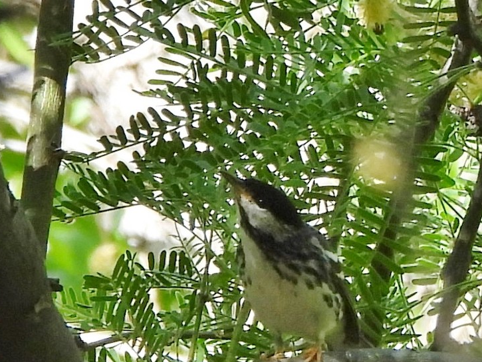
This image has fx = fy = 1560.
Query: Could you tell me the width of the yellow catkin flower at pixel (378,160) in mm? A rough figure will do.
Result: 14 mm
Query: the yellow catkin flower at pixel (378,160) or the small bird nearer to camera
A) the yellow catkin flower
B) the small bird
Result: A
